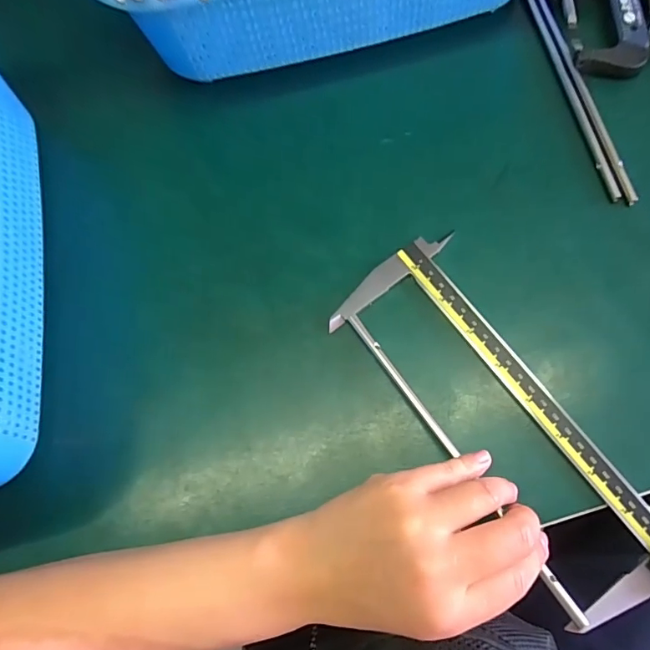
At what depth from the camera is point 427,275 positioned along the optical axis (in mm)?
288

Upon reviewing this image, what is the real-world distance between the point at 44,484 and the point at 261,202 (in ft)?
0.68

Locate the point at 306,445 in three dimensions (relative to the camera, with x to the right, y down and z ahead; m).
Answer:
(-0.008, 0.069, 0.271)

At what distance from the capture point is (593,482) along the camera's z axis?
23.0cm

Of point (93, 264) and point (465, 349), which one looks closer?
point (465, 349)

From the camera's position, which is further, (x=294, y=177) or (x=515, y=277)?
(x=294, y=177)

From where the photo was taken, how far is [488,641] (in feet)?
0.94

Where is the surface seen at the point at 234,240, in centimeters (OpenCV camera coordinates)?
(-5.2, -5.0, 32.4)

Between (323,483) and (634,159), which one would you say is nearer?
(323,483)

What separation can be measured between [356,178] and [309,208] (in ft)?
0.12

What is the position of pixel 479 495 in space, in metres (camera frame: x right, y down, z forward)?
(0.068, 0.074, 0.194)

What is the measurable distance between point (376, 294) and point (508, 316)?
0.259ft

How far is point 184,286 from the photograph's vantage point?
1.039ft

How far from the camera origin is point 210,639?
204mm

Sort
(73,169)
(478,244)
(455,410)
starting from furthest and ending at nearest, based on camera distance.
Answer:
(73,169) > (478,244) > (455,410)

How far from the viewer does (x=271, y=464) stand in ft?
0.89

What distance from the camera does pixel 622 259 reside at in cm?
27.4

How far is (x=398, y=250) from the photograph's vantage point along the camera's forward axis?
297 mm

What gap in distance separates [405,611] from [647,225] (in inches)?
10.39

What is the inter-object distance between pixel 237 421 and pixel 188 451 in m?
0.03

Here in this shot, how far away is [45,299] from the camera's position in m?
0.32

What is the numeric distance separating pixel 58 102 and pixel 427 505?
14.88 inches

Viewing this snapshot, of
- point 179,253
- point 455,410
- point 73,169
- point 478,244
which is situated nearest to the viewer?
point 455,410
